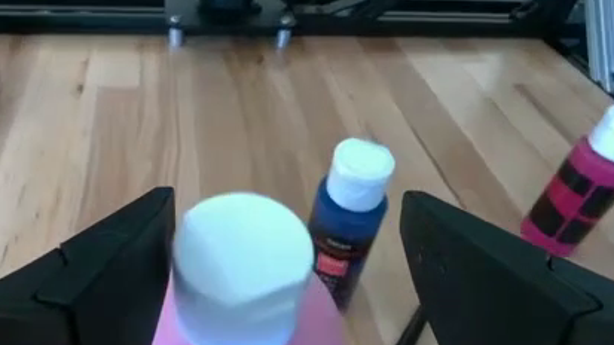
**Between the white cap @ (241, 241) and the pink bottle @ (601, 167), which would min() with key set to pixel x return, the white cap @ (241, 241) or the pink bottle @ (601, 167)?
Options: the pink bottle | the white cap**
the white cap

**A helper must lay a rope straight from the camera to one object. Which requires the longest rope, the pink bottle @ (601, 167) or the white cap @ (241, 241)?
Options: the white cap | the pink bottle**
the pink bottle

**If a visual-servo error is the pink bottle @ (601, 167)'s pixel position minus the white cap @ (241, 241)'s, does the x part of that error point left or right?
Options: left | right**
right

